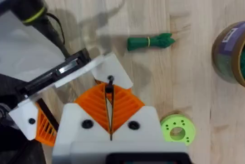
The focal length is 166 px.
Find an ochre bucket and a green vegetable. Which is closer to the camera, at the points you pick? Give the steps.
Ochre bucket: at (236, 54), depth ≈ 28.8 cm
Green vegetable: at (150, 42), depth ≈ 36.1 cm
Depths: 28.8 < 36.1
Closer to the camera: ochre bucket
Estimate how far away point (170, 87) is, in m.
0.404
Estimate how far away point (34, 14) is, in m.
0.108
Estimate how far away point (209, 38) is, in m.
0.374
